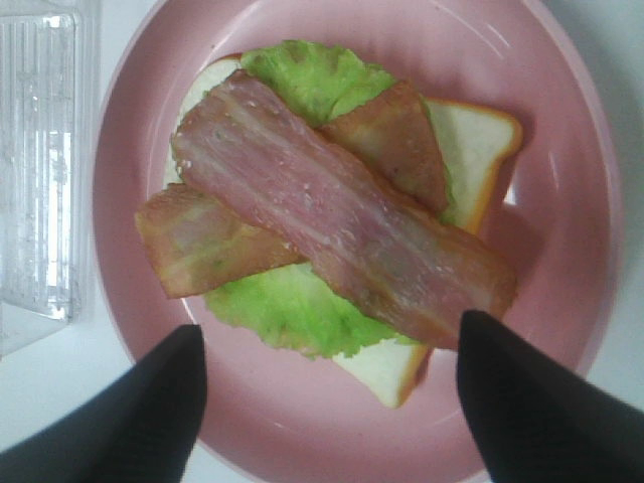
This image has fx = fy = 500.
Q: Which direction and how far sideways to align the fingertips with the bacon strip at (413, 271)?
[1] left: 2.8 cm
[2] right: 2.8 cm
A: 2
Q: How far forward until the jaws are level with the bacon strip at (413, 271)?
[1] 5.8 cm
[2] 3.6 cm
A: 2
